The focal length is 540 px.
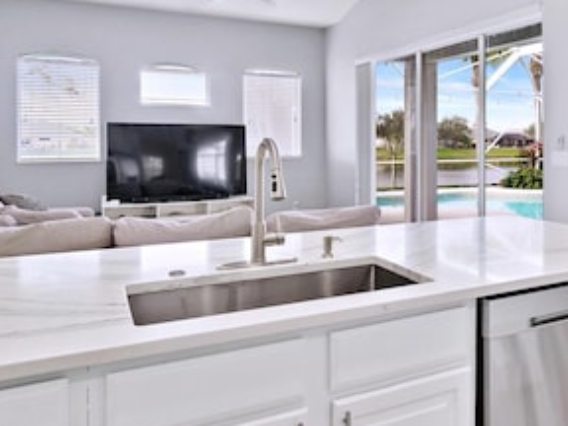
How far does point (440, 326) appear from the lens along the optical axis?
1.36m

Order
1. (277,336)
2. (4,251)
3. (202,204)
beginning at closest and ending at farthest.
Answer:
(277,336) → (4,251) → (202,204)

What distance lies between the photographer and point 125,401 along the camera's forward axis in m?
1.18

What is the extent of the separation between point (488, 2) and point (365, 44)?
2.30 meters

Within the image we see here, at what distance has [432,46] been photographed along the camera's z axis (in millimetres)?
4827

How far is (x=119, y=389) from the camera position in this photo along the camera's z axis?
1177 millimetres

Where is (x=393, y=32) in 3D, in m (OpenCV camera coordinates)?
(1.18, -1.94, 5.52)

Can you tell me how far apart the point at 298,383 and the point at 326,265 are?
54 centimetres

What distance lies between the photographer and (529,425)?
1.45 meters

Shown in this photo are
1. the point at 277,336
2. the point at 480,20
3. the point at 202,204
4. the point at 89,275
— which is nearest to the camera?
the point at 277,336

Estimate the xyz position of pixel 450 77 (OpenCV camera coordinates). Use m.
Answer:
(1.57, -1.27, 4.77)

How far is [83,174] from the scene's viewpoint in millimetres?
6882

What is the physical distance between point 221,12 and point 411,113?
9.55 feet

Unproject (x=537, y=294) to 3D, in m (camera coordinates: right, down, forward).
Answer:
(0.70, 0.23, 1.41)

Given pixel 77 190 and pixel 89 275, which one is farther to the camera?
pixel 77 190

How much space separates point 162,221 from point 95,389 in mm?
1667

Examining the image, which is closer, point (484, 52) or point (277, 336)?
point (277, 336)

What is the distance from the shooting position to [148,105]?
7008 mm

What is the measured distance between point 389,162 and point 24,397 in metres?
5.14

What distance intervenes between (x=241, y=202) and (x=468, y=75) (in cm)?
307

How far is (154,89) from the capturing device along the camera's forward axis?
7026 mm

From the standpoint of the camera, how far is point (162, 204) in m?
6.66

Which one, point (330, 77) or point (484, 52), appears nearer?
point (484, 52)
